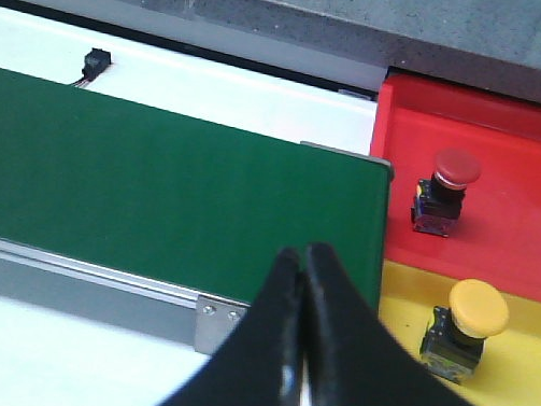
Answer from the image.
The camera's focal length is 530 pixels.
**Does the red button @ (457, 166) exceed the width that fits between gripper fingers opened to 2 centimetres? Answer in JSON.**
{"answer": true}

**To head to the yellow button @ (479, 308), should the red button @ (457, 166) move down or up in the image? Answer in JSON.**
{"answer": "down"}

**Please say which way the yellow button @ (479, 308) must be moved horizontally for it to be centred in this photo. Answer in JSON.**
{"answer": "left"}

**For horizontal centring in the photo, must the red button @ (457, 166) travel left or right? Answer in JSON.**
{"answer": "left"}

